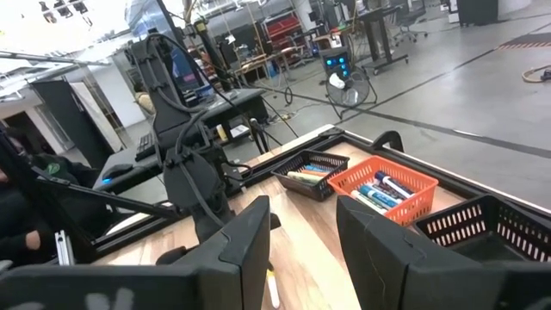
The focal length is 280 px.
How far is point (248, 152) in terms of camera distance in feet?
10.41

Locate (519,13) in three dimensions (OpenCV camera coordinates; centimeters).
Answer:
(385.1, -225.7, 438.3)

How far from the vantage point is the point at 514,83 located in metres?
2.61

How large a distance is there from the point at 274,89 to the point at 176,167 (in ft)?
15.21

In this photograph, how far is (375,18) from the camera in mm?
4119

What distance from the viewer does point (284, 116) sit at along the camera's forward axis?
3.99 metres

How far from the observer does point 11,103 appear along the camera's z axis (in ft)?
12.44

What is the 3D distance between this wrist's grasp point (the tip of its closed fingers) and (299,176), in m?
0.52

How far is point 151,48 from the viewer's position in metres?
0.47

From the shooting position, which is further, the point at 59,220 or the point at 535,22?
the point at 535,22

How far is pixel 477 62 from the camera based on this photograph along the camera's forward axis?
3.43 metres

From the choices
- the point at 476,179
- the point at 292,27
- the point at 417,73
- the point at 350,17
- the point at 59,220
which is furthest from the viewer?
the point at 292,27

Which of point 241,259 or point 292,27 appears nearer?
point 241,259

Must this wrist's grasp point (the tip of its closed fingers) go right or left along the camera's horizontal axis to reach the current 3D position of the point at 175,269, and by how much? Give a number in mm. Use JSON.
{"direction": "left", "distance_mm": 24}

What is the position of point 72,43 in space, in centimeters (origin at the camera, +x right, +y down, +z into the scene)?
(-289.6, -159.9, 392.5)

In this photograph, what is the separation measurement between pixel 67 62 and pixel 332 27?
390.0cm

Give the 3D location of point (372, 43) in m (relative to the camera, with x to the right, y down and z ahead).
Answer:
(1.490, -1.745, 4.310)

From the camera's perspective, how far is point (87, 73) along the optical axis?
4044 mm

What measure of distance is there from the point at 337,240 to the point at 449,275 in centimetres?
43.2

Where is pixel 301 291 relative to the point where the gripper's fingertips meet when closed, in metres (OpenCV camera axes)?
(0.025, 0.173, 0.284)

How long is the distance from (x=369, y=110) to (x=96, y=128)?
362.8 cm

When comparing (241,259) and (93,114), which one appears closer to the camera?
(241,259)

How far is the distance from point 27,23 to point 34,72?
2.051 ft

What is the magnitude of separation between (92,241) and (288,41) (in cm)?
444.4

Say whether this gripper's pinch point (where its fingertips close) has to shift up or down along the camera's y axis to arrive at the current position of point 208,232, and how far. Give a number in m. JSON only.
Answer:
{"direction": "down", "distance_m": 0.083}

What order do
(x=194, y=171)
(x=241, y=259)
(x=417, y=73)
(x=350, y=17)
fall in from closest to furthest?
(x=241, y=259) < (x=194, y=171) < (x=417, y=73) < (x=350, y=17)

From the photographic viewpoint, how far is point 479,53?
3554mm
